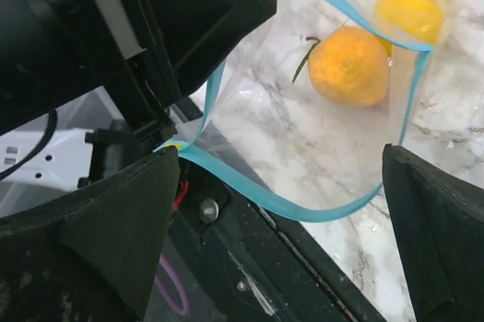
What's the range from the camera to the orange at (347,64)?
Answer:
I'd estimate 32 cm.
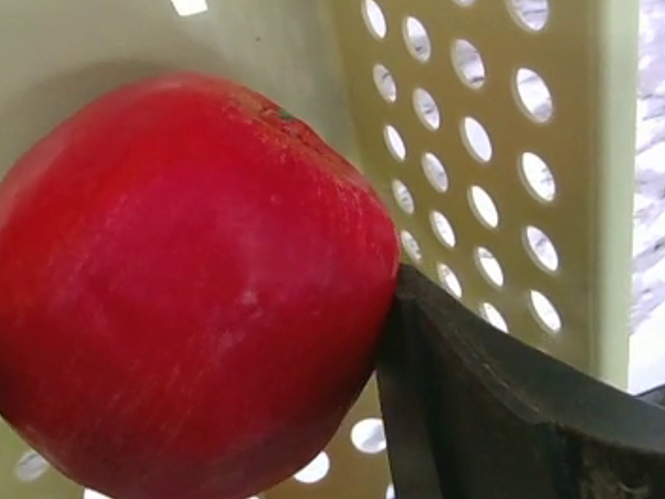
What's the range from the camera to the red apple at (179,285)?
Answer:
I'd estimate 11 cm.
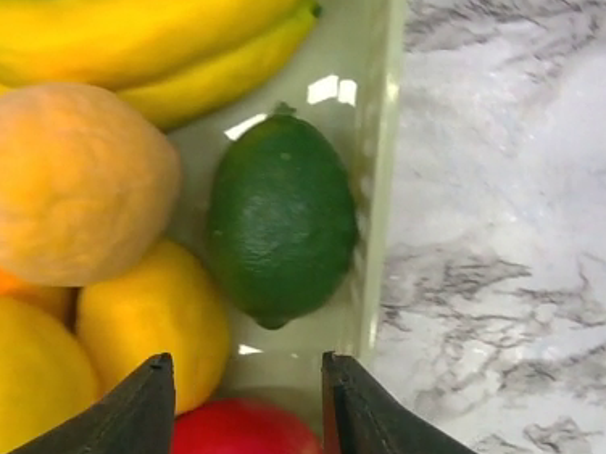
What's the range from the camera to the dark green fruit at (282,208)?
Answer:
I'd estimate 24 cm.
